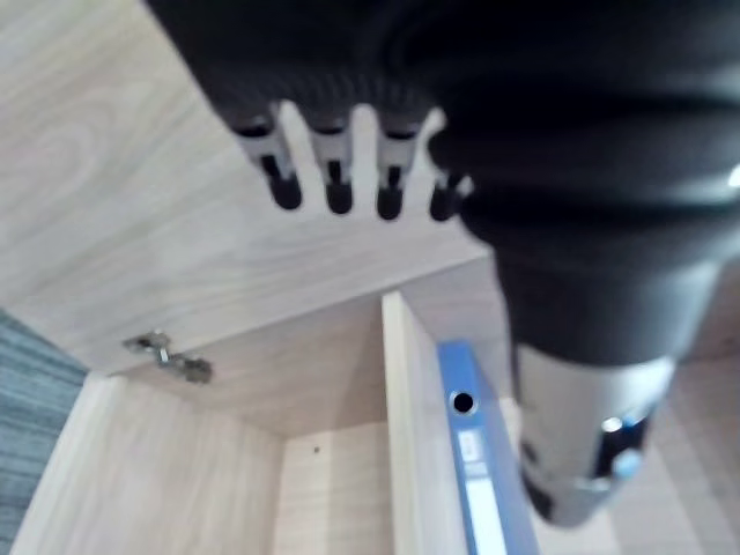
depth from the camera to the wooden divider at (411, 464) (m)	0.232
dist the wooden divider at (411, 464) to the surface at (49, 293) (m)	0.355
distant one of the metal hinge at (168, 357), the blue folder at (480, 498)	metal hinge
